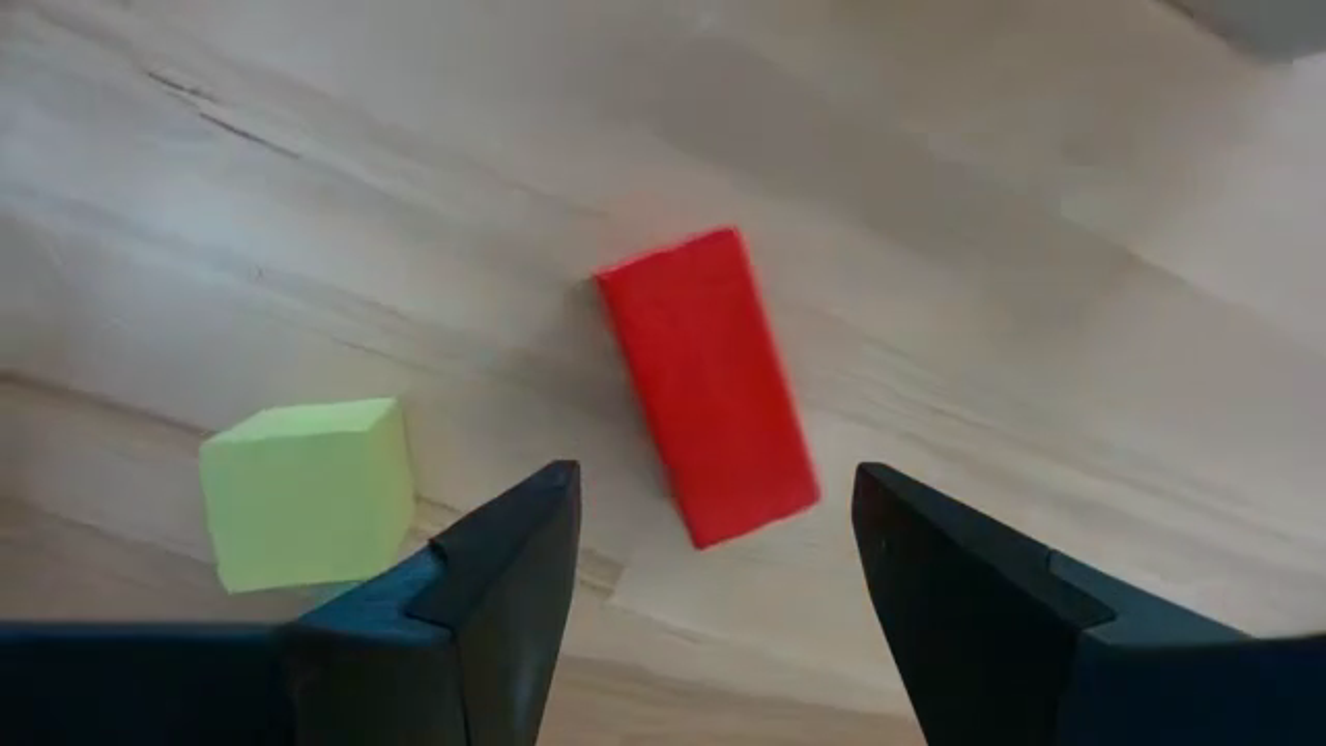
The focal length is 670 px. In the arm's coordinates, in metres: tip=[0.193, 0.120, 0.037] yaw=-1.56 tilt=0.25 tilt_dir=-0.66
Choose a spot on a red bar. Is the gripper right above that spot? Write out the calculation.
Red bar: at (705, 384)
Spot straight below the gripper: (701, 458)
Error right in the picture ≈ 0.001 m
Error up in the picture ≈ 0.015 m
Picture right, in the arm's axes = (cos(yaw), sin(yaw)) = (cos(-1.56), sin(-1.56)) = (0.011, -1.000)
Picture up, in the arm's axes = (-sin(yaw), cos(yaw)) = (1.000, 0.011)
Move = error right * picture right + error up * picture up = 0.001 * (0.011, -1.000) + 0.015 * (1.000, 0.011) = (0.015, -0.001) m
Goal = tip + move = (0.193, 0.120) + (0.015, -0.001) = (0.208, 0.119) m
Length of the move = sqrt(0.015^2 + (-0.001)^2) = 0.015 m
Lined up (within 0.02 m)? 0.015 < 0.02, so yes
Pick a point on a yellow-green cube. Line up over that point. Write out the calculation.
Yellow-green cube: at (305, 492)
Spot straight below the gripper: (701, 458)
Error right in the picture ≈ -0.073 m
Error up in the picture ≈ -0.002 m
Picture right, in the arm's axes = (cos(yaw), sin(yaw)) = (cos(-1.56), sin(-1.56)) = (0.011, -1.000)
Picture up, in the arm's axes = (-sin(yaw), cos(yaw)) = (1.000, 0.011)
Move = error right * picture right + error up * picture up = -0.073 * (0.011, -1.000) + (-0.002) * (1.000, 0.011) = (-0.003, 0.073) m
Goal = tip + move = (0.193, 0.120) + (-0.003, 0.073) = (0.190, 0.193) m
Length of the move = sqrt((-0.003)^2 + 0.073^2) = 0.073 m
Already lined up (within 0.02 m)? 0.073 >= 0.02, so no
